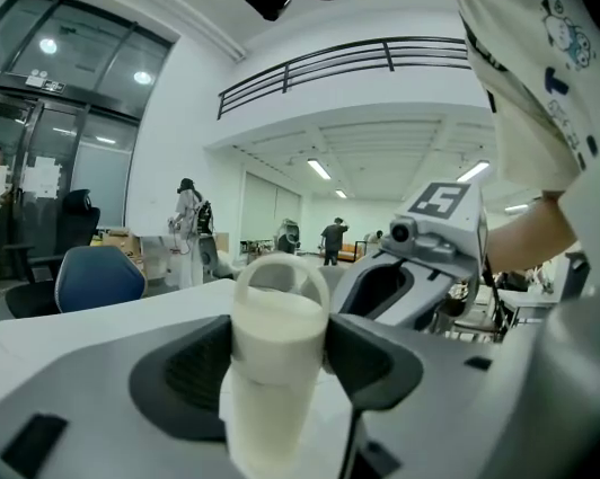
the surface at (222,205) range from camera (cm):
332.7
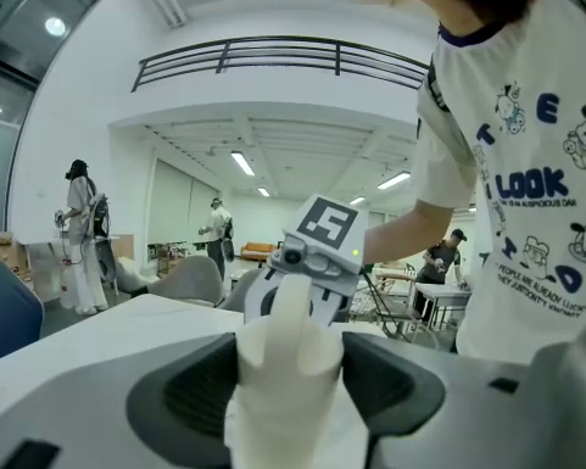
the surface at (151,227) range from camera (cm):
321.7
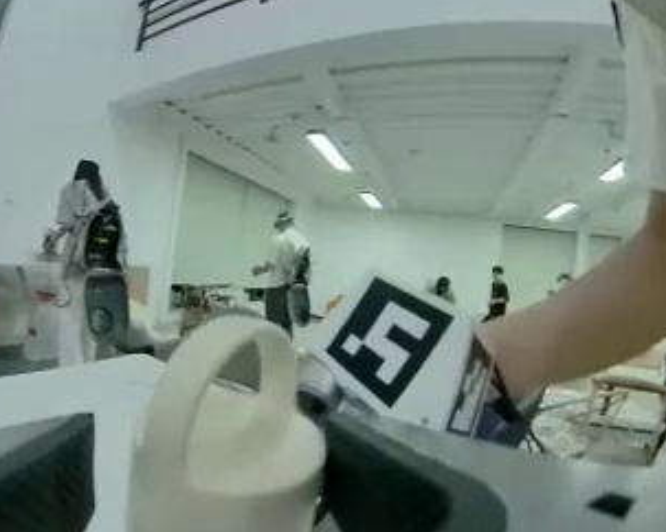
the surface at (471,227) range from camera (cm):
639.0
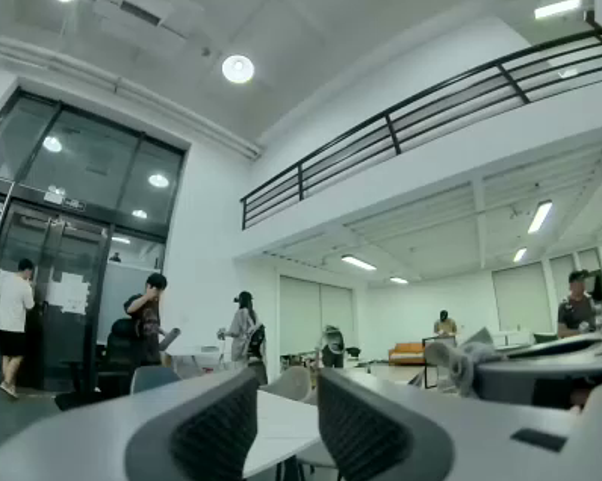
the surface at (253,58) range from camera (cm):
351.0
